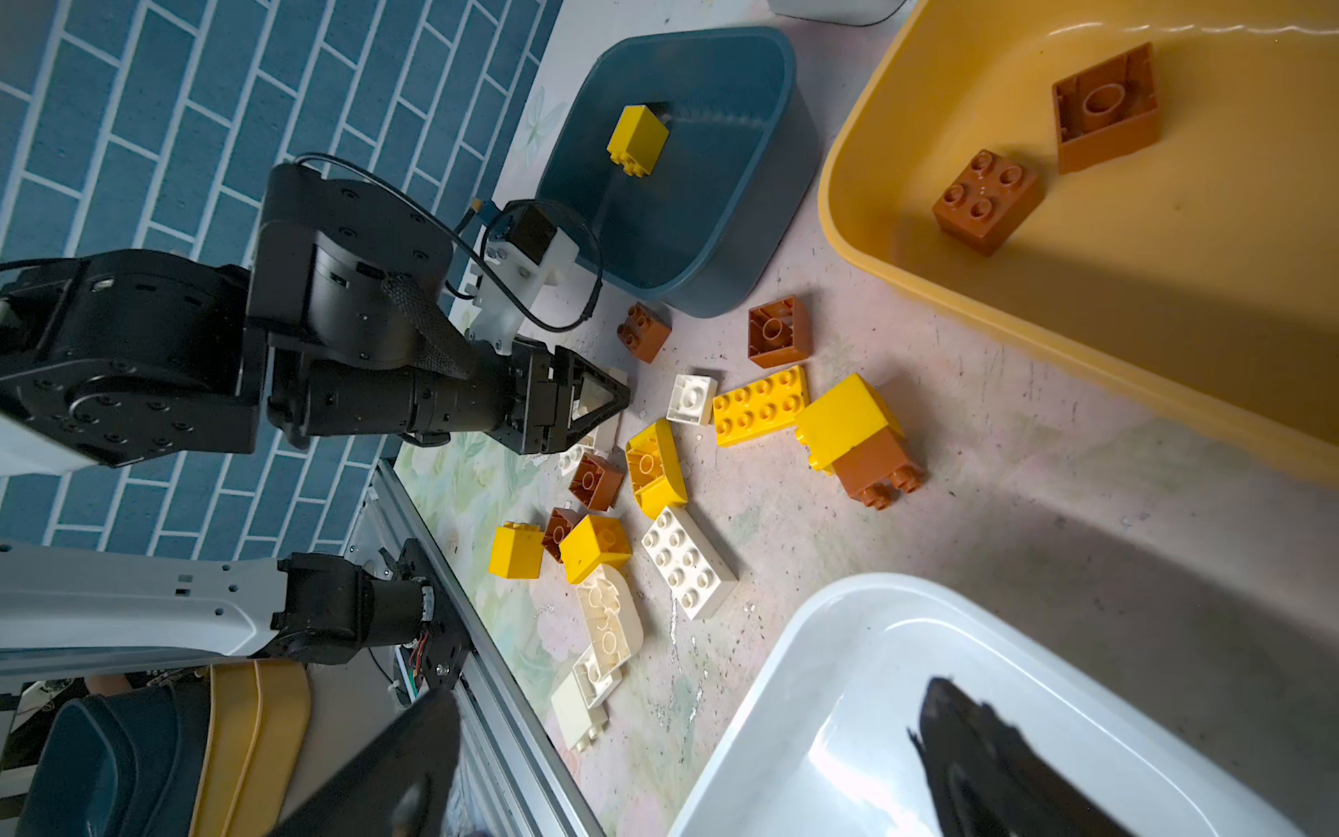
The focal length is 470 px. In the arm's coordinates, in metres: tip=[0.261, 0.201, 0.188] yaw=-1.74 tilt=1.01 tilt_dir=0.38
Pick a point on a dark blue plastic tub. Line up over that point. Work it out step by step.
Dark blue plastic tub: pixel (690, 224)
Going straight down, the gripper lands at: (910, 652)
Gap right in the image ≈ -0.117 m
Gap up in the image ≈ 0.293 m
Image right, in the arm's axes = (cos(yaw), sin(yaw)) = (cos(-1.74), sin(-1.74)) = (-0.168, -0.986)
Image up, in the arm's axes = (-sin(yaw), cos(yaw)) = (0.986, -0.168)
Move = gap right × image right + gap up × image up = -0.117 × (-0.168, -0.986) + 0.293 × (0.986, -0.168) = (0.309, 0.066) m
Target = tip + move = (0.261, 0.201) + (0.309, 0.066) = (0.570, 0.267) m
Length of the move = √(0.309² + 0.066²) = 0.316 m
Already lined up (within 0.02 m)? 0.316 ≥ 0.02, so no
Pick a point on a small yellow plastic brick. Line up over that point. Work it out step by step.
Small yellow plastic brick: pixel (760, 408)
Going straight down, the gripper lands at: (910, 652)
Gap right in the image ≈ -0.062 m
Gap up in the image ≈ 0.127 m
Image right, in the arm's axes = (cos(yaw), sin(yaw)) = (cos(-1.74), sin(-1.74)) = (-0.168, -0.986)
Image up, in the arm's axes = (-sin(yaw), cos(yaw)) = (0.986, -0.168)
Move = gap right × image right + gap up × image up = -0.062 × (-0.168, -0.986) + 0.127 × (0.986, -0.168) = (0.136, 0.040) m
Target = tip + move = (0.261, 0.201) + (0.136, 0.040) = (0.397, 0.241) m
Length of the move = √(0.136² + 0.040²) = 0.142 m
Already lined up (within 0.02 m)? 0.142 ≥ 0.02, so no
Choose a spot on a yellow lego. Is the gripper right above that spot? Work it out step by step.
Yellow lego: pixel (639, 137)
Going straight down, the gripper lands at: (910, 652)
Gap right in the image ≈ -0.149 m
Gap up in the image ≈ 0.379 m
Image right, in the arm's axes = (cos(yaw), sin(yaw)) = (cos(-1.74), sin(-1.74)) = (-0.168, -0.986)
Image up, in the arm's axes = (-sin(yaw), cos(yaw)) = (0.986, -0.168)
Move = gap right × image right + gap up × image up = -0.149 × (-0.168, -0.986) + 0.379 × (0.986, -0.168) = (0.399, 0.083) m
Target = tip + move = (0.261, 0.201) + (0.399, 0.083) = (0.660, 0.284) m
Length of the move = √(0.399² + 0.083²) = 0.408 m
Lined up (within 0.02 m)? 0.408 ≥ 0.02, so no
